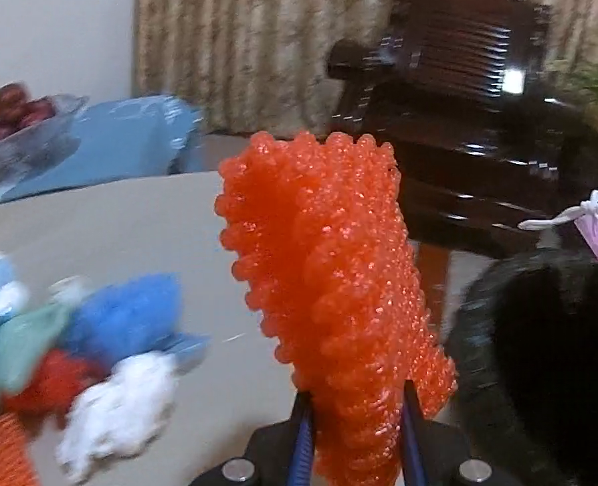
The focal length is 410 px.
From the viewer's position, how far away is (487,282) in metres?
0.308

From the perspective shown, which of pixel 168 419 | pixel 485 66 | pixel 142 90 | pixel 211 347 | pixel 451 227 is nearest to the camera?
pixel 168 419

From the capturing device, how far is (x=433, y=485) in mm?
66

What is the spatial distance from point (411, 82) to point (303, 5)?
0.768m

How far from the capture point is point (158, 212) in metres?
0.455

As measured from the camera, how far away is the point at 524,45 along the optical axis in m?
1.446

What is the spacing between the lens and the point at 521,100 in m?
1.373

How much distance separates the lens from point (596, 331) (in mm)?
350

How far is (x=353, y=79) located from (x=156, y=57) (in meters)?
1.579

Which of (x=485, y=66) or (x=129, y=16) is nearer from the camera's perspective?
(x=485, y=66)

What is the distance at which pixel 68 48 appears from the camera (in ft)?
5.753

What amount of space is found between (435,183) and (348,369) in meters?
1.282

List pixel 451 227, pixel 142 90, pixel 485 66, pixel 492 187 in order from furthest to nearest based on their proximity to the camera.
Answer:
pixel 142 90 > pixel 485 66 > pixel 451 227 > pixel 492 187

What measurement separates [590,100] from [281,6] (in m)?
1.580

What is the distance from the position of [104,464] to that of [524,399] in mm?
418

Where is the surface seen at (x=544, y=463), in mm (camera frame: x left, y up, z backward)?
(-129, -116, -168)

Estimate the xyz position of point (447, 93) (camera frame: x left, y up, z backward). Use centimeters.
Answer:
(-61.5, 66.5, -162.1)

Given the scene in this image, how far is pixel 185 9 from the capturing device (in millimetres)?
2062

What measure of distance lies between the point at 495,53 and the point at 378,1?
2.060ft

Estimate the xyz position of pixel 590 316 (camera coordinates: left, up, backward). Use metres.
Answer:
(-0.305, -0.071, -0.350)

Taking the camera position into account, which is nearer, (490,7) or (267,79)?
(490,7)

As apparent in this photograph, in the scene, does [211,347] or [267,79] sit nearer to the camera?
[211,347]

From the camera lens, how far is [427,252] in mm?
1320
